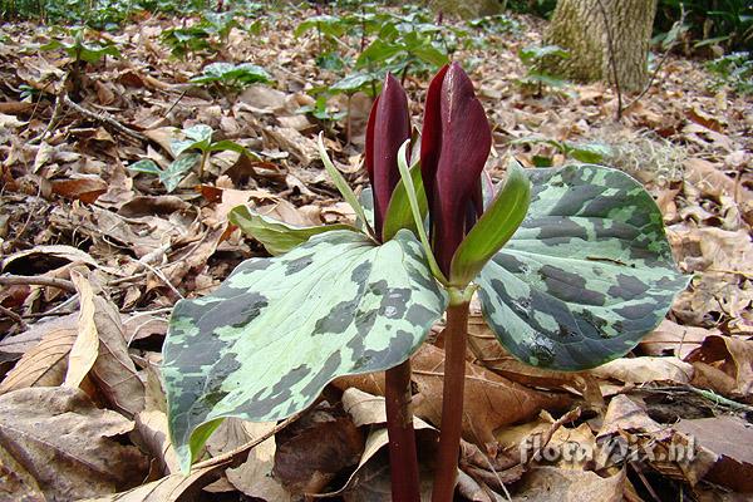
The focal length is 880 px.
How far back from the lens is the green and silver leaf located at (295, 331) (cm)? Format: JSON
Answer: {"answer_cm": 20.0}
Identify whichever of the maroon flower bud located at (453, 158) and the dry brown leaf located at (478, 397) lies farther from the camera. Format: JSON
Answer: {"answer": "dry brown leaf"}
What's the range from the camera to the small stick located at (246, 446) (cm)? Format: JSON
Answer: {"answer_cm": 26.1}
